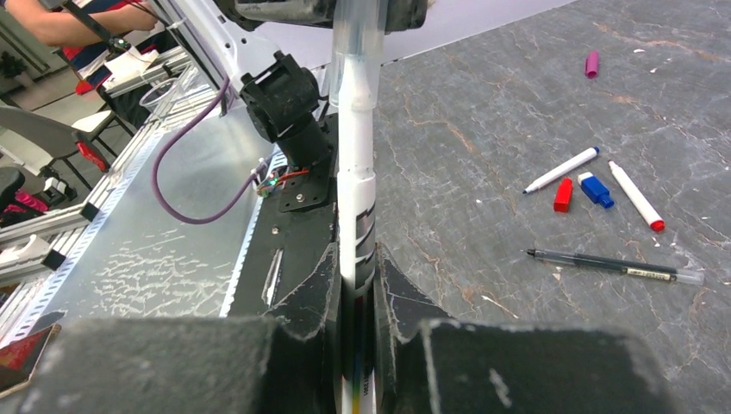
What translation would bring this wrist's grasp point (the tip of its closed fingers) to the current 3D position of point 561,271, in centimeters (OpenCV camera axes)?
(16.5, 3.5, 15.7)

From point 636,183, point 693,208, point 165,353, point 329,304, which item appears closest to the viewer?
point 165,353

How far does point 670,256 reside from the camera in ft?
0.928

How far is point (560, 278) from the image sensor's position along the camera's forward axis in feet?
0.992

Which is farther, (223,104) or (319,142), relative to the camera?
(223,104)

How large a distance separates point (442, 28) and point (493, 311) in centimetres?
57.0

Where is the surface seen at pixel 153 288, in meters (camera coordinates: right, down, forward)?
(-0.274, 0.105, 0.483)

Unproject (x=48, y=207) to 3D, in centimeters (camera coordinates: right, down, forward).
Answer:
(-227.3, -0.6, 266.3)

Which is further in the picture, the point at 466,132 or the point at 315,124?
the point at 315,124

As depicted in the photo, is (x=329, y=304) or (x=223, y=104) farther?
(x=223, y=104)

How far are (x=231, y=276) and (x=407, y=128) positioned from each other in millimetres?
299

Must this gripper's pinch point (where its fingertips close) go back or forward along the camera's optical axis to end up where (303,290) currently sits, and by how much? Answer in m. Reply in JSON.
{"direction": "back", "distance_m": 0.054}

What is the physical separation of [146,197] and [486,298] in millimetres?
606

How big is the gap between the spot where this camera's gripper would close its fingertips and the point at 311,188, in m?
0.346

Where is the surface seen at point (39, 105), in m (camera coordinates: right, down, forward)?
(-4.198, -1.327, 4.778)

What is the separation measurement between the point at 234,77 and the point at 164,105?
68.5 centimetres

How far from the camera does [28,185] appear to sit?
112.83 inches

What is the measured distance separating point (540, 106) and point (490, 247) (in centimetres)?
21.0

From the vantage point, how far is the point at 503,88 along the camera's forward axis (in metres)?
0.496

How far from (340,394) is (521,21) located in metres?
0.657

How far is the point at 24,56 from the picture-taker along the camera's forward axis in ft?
15.133

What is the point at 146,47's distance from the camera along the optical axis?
130.3 cm

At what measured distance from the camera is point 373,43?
83 millimetres

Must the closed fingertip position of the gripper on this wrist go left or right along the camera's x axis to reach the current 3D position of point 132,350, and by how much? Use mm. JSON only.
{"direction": "left", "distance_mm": 19}

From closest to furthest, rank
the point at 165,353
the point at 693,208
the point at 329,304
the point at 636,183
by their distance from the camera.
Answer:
the point at 165,353 < the point at 329,304 < the point at 693,208 < the point at 636,183

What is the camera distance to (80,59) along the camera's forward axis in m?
1.381

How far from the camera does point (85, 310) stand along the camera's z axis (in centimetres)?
50.5
